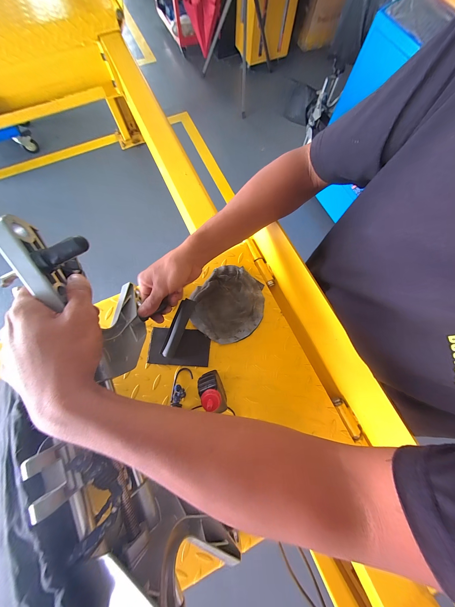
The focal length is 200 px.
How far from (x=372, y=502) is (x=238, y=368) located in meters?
0.25

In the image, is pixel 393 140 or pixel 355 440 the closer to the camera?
pixel 393 140

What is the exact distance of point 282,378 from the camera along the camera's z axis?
0.38 meters

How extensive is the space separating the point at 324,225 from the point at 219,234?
0.789ft

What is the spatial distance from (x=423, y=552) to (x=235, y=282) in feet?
1.23

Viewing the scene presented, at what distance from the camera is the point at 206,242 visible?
33.2cm

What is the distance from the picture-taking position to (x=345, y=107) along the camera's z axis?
1.12 m

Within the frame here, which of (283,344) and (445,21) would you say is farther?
(445,21)

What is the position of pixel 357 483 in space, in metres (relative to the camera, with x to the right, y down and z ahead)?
(0.104, 0.143, 0.160)

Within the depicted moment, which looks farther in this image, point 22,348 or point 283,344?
point 283,344

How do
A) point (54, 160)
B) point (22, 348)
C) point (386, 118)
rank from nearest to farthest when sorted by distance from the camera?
point (22, 348) → point (386, 118) → point (54, 160)

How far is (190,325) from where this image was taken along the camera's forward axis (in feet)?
1.33

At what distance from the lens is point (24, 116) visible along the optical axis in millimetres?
722

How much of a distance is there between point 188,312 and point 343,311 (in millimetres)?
269

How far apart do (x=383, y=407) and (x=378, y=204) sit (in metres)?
0.29

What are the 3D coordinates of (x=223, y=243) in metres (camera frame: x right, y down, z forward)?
(-0.008, -0.104, 0.350)

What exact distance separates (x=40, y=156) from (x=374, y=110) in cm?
251.7

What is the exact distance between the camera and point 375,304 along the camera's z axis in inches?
9.48

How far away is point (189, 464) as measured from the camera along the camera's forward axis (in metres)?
0.15

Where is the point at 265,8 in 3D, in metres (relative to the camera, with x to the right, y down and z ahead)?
(0.315, -2.453, 1.671)

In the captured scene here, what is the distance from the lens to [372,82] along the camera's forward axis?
1004 millimetres

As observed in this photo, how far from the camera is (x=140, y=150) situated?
209.8 centimetres

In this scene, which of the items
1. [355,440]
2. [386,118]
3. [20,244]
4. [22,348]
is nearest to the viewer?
[22,348]
